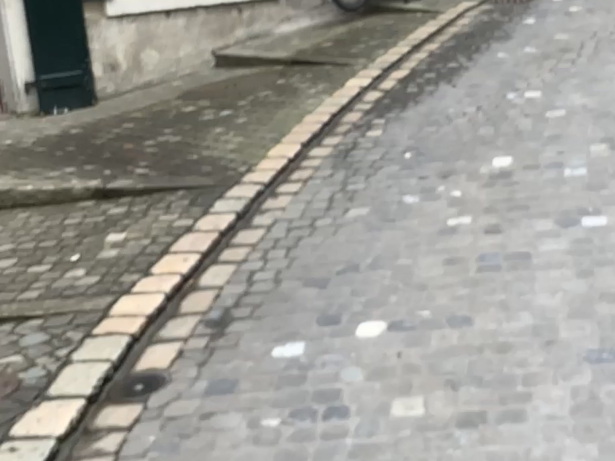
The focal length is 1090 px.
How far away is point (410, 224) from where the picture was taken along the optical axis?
447 cm

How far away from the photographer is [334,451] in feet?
9.54

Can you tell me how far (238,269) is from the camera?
4.32 metres

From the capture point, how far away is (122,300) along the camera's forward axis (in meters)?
4.07

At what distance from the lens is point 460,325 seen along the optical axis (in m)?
3.51

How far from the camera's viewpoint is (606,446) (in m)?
2.70

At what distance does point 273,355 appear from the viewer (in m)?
3.54

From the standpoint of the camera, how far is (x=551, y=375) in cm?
309
